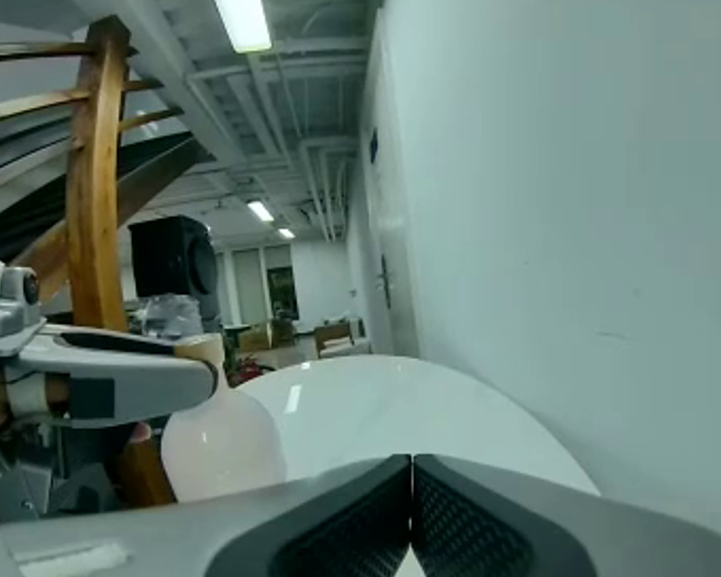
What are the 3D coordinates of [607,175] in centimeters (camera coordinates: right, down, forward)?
(24.3, -12.0, 26.0)

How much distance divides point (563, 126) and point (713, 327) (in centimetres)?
27.2

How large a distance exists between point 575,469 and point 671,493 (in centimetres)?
11.8

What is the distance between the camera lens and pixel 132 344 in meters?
0.195

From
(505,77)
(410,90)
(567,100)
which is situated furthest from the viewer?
(410,90)

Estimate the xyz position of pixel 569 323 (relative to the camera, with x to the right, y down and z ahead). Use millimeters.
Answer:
(260, 42, 350)

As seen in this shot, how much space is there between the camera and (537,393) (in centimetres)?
43.4

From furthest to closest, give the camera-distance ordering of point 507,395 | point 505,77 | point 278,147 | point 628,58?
1. point 278,147
2. point 507,395
3. point 505,77
4. point 628,58

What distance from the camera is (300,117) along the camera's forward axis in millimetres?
2309

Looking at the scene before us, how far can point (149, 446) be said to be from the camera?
3.740 ft

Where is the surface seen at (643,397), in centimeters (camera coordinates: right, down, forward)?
(27.5, 10.6, 23.4)

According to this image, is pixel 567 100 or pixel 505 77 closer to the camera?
pixel 567 100

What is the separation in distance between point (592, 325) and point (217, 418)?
14.64 inches

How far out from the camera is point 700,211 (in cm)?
16.5

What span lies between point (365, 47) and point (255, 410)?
6.127 ft

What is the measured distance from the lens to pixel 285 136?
254.5 cm

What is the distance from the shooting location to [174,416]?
0.158m

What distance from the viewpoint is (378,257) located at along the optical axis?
205.6cm

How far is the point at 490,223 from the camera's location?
1.745 ft

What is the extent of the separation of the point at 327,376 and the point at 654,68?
0.882 m

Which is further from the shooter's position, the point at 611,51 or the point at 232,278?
the point at 232,278

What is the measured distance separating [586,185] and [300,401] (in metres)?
0.673

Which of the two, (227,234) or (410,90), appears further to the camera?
(227,234)
